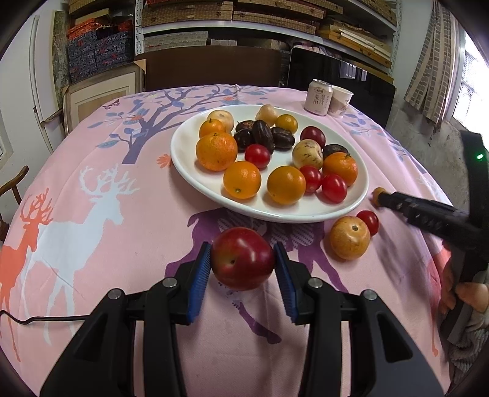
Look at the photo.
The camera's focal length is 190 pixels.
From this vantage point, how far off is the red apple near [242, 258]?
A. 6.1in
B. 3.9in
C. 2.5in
B

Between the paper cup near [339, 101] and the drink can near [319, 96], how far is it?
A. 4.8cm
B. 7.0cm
B

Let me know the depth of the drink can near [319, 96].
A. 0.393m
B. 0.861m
A

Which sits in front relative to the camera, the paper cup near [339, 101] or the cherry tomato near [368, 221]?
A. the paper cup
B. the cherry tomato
B

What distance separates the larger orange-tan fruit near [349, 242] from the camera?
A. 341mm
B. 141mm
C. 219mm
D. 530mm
B

